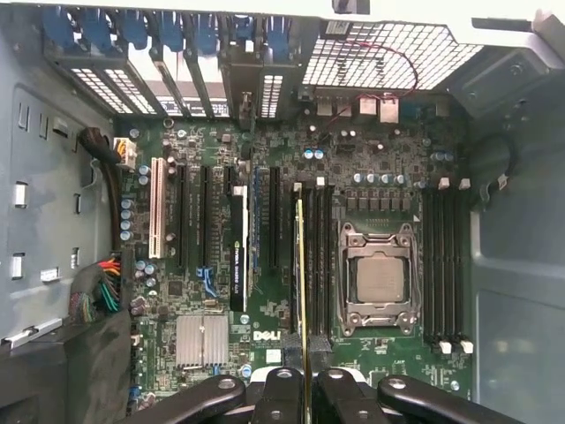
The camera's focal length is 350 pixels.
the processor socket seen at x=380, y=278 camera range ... 315 mm
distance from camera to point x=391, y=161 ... 329 mm
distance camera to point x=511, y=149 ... 279 mm
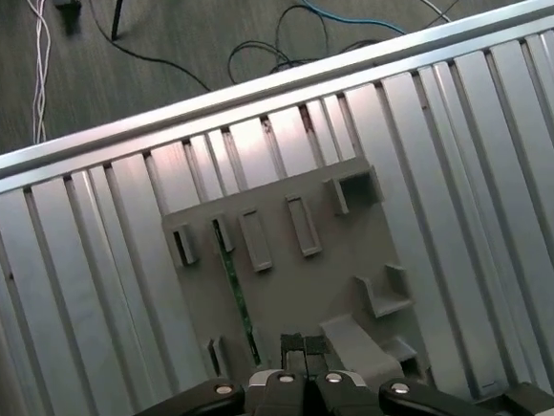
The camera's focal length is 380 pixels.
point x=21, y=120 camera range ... 1185 mm
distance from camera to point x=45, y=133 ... 1181 mm
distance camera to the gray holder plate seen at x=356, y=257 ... 362 mm
